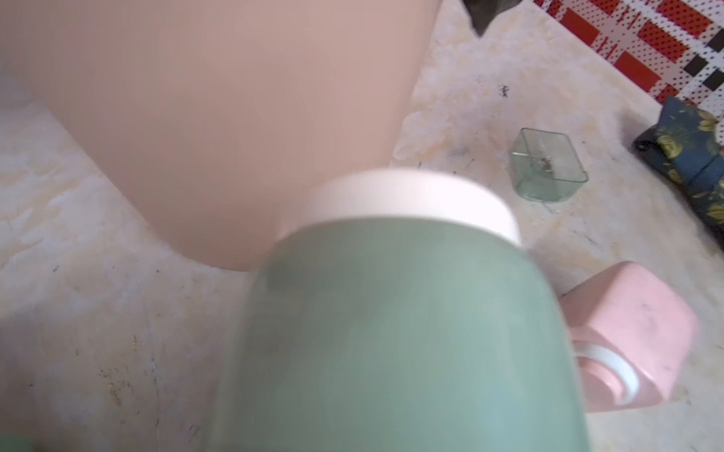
Q1. Please identify which of the spot at pixel [713, 142] and the spot at pixel [703, 308] is nearest the camera.
A1. The spot at pixel [713, 142] and the spot at pixel [703, 308] differ in depth, and the closer of them is the spot at pixel [703, 308].

Q2. I'd like the distance from the camera to the spot at pixel [23, 154]. Roughly is fine.
A2. In this image, the depth of the spot at pixel [23, 154] is roughly 27 cm.

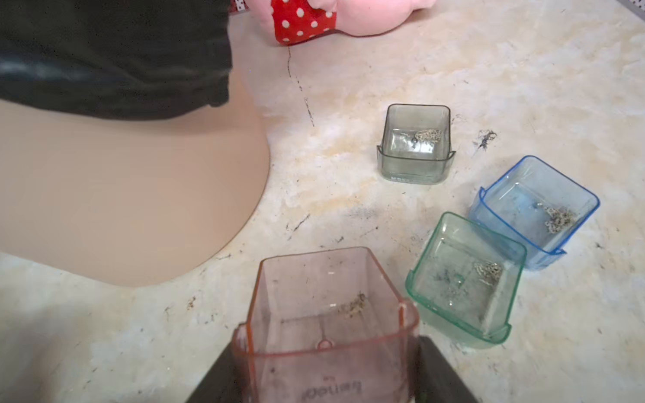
Q3. Please identify which of the table at [538, 78] and the bin at [88, 193] is nearest the camera.
A3. The table at [538, 78] and the bin at [88, 193] differ in depth, and the closer of them is the bin.

Q4. I'd like the distance from the camera to the spot at pixel [116, 371]. Roughly is fine.
A4. In this image, the depth of the spot at pixel [116, 371] is roughly 21 cm.

